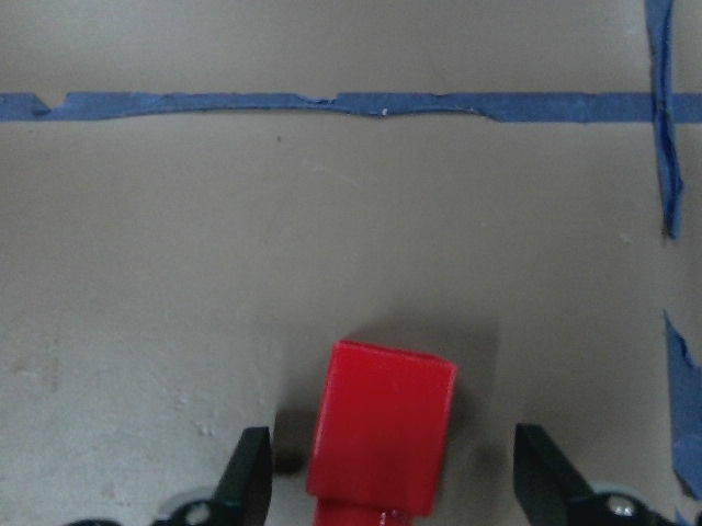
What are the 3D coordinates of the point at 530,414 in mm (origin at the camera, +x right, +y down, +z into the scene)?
(54, 46, 155)

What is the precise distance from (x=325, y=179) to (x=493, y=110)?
5.9 centimetres

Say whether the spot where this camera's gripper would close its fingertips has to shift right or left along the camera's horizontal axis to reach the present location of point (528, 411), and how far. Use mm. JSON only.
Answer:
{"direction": "right", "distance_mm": 41}

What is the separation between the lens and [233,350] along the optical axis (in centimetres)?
16.0

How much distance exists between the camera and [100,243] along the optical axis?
164 mm

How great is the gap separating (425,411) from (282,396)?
5.2cm

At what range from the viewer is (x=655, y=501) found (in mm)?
152

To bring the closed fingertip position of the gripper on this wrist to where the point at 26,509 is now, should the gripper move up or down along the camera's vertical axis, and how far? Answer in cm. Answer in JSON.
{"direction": "down", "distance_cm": 1.8}

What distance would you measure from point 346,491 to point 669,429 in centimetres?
10.2

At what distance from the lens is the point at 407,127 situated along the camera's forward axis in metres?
0.17

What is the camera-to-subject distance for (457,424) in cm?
15.5

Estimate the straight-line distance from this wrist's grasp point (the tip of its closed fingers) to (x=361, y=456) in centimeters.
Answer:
4.0

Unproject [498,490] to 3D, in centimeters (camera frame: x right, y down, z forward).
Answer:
(4.4, 6.8, 15.3)

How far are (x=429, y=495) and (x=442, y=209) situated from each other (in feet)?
0.28

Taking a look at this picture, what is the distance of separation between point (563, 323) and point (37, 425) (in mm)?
167

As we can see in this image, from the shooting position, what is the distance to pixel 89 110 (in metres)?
0.17

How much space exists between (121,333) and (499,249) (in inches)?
4.81

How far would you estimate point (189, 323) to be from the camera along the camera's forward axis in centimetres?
16.1

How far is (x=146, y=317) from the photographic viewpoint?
0.530 ft

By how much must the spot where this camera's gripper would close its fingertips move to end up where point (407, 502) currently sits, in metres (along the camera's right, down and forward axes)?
(0.001, 0.000, -0.038)

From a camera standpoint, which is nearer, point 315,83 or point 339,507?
point 339,507

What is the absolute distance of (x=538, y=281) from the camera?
15.9 cm

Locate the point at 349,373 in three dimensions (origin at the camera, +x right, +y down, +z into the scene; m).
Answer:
(-0.001, 0.027, 0.126)

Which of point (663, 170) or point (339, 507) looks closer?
point (339, 507)

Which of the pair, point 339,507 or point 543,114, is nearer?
point 339,507
